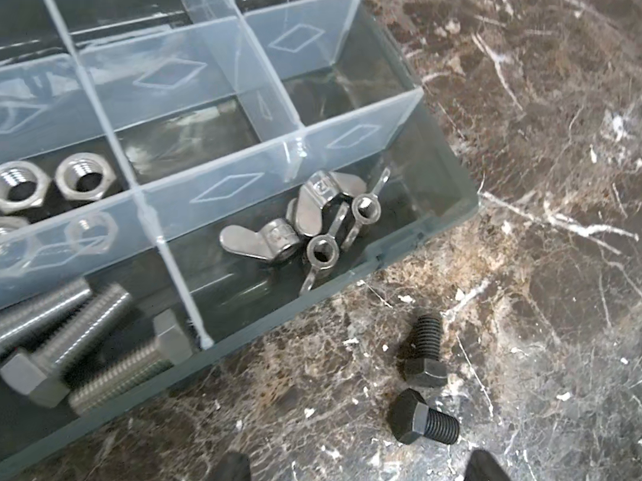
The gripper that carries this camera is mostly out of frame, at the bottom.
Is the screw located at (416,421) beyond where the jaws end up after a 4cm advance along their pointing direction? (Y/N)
Y
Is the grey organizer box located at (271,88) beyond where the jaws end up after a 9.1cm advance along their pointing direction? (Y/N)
Y
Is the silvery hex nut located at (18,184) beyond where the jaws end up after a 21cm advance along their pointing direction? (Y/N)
N
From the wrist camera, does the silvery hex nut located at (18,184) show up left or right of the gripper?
Left, no doubt.
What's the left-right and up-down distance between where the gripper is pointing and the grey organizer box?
Shift it 3.8cm left and 6.6cm up.
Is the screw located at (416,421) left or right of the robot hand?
I'm going with right.
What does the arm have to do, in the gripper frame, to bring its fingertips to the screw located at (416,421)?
Move the gripper 3.1cm right, 6.8cm down and 7.5cm forward.
